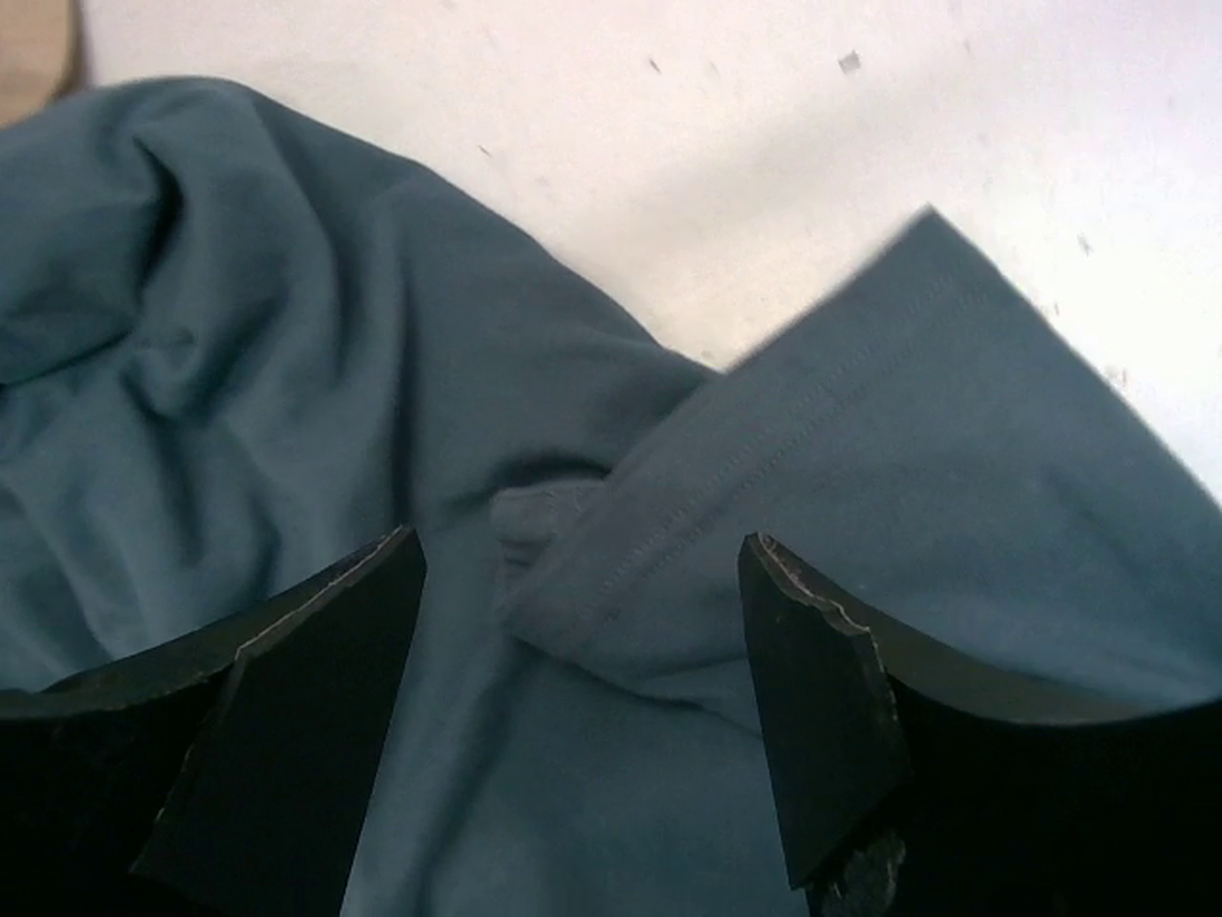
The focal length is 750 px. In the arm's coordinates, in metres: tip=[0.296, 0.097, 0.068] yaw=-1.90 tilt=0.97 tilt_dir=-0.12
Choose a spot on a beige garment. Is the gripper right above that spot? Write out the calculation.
Beige garment: at (35, 86)
Spot straight below the gripper: (621, 546)
Error right in the image ≈ -0.201 m
Error up in the image ≈ 0.146 m
Image right, in the arm's axes = (cos(yaw), sin(yaw)) = (cos(-1.90), sin(-1.90)) = (-0.323, -0.946)
Image up, in the arm's axes = (-sin(yaw), cos(yaw)) = (0.946, -0.323)
Move = error right * image right + error up * image up = -0.201 * (-0.323, -0.946) + 0.146 * (0.946, -0.323) = (0.203, 0.143) m
New position = tip + move = (0.296, 0.097) + (0.203, 0.143) = (0.499, 0.240) m
Length of the move = sqrt(0.203^2 + 0.143^2) = 0.248 m
Lined up (within 0.02 m)? 0.248 >= 0.02, so no
